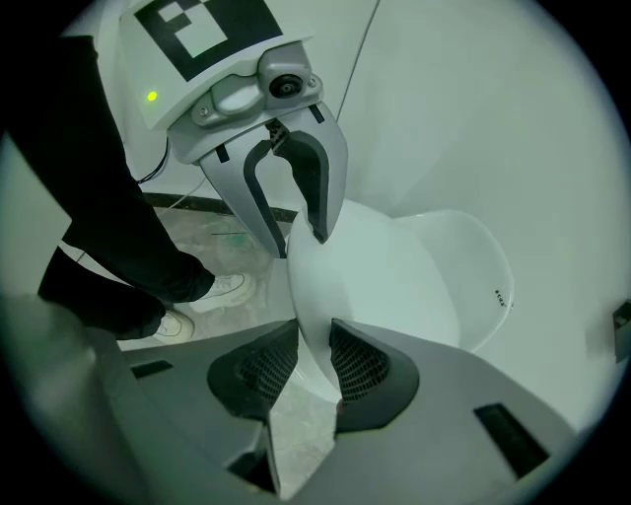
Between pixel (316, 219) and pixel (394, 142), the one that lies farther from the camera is pixel (394, 142).
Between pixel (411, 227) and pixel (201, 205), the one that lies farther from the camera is pixel (201, 205).
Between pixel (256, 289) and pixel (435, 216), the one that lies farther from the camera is pixel (256, 289).
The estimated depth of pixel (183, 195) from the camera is 51.0 cm.
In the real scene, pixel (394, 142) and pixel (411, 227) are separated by 40.0 cm, point to point.
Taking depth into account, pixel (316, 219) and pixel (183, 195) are 72.5 cm apart.
